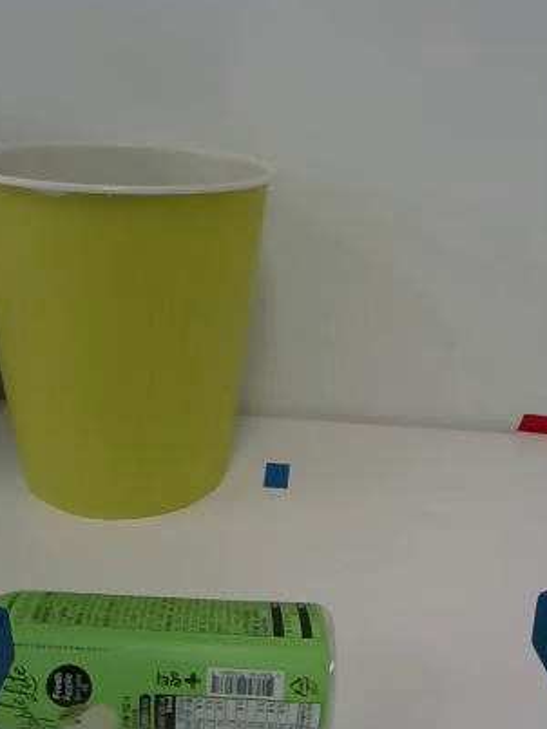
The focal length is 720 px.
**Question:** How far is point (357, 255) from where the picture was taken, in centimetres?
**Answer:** 60.4 centimetres

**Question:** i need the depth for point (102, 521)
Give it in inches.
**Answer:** 19.0 inches

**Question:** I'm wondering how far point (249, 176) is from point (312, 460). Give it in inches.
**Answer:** 9.0 inches

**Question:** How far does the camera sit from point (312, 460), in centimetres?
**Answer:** 58.6 centimetres

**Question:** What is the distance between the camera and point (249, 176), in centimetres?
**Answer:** 51.9 centimetres

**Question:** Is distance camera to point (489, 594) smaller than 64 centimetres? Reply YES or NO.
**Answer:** YES

